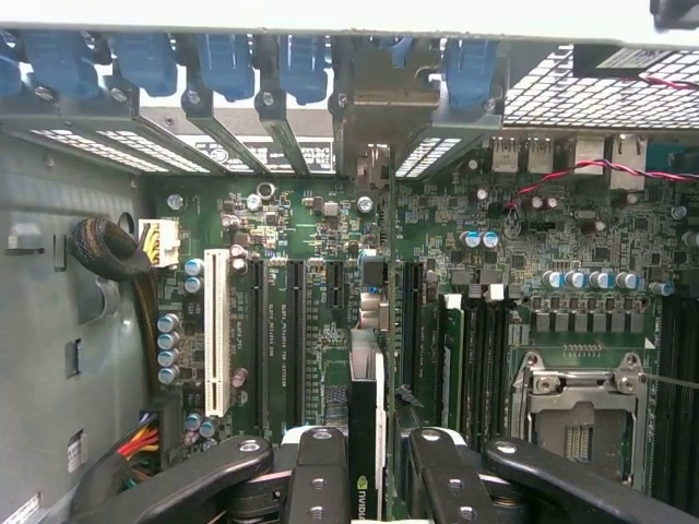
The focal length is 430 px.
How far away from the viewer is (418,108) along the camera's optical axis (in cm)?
12.0

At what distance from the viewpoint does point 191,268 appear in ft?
0.727

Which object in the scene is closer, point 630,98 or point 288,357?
point 630,98

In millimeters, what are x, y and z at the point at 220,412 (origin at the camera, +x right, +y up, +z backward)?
(-65, -74, -218)

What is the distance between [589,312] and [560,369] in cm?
3.5

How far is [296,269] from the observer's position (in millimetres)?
226

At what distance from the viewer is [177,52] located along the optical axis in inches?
4.38

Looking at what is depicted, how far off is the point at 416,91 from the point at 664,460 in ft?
0.834

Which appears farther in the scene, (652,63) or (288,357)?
(288,357)

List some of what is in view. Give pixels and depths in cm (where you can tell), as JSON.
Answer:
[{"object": "motherboard", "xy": [525, 240], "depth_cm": 23.0}, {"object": "socket", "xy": [575, 419], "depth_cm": 23.4}, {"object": "metal strip", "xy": [370, 108], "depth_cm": 11.9}, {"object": "gpu", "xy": [368, 404]}]

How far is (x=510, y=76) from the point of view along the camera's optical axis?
133 millimetres

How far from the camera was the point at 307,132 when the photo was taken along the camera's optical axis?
14.0 cm

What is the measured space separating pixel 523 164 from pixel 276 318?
15.0cm

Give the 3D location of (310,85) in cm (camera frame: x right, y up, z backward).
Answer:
(-1.0, 4.6, -10.9)

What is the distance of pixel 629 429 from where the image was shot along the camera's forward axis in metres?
0.237

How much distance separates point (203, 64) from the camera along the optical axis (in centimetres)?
10.3

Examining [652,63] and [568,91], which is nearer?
[652,63]

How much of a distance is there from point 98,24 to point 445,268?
187mm
